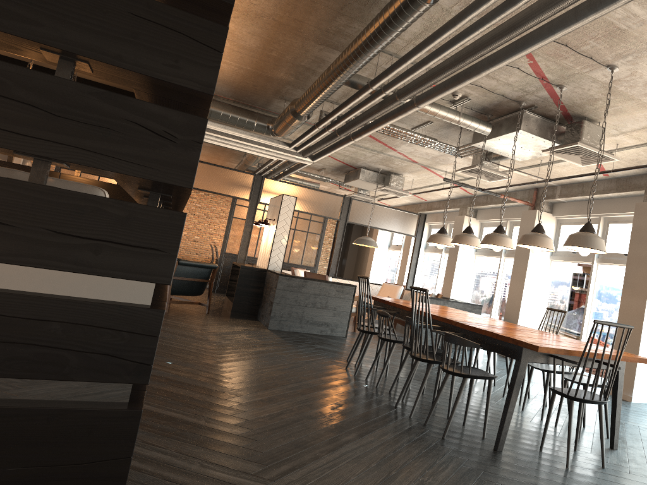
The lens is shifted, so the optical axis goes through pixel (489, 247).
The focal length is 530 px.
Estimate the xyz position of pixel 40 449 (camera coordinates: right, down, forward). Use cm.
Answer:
(-159, 71, 186)

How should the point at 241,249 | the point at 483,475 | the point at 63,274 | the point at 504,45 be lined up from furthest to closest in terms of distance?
the point at 241,249, the point at 504,45, the point at 483,475, the point at 63,274

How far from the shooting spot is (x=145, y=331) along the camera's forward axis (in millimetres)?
2011

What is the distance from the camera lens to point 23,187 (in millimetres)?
1817

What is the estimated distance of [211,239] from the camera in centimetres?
1522

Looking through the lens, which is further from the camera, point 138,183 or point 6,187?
point 138,183

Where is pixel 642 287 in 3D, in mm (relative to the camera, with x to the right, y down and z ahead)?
(2027, 531, 7002)

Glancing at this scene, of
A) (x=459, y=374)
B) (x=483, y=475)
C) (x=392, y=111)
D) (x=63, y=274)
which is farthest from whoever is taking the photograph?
(x=392, y=111)

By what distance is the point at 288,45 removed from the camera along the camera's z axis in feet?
16.6

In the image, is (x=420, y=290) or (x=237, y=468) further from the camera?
(x=420, y=290)

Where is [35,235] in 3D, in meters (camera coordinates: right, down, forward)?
(-1.59, -0.04, 1.84)

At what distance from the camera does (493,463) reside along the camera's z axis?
3433 mm

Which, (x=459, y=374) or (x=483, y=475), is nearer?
(x=483, y=475)

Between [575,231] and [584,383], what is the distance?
5.01 meters

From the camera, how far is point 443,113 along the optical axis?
18.4 ft

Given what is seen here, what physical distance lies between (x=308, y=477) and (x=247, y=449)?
49 cm

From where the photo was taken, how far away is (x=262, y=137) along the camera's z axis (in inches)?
307

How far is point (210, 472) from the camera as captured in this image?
256 centimetres

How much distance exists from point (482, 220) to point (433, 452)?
8540mm

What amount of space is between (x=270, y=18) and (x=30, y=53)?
288 centimetres

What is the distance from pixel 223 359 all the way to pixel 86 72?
12.0ft

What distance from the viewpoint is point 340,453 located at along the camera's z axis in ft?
10.3

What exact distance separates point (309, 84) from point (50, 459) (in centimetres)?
503
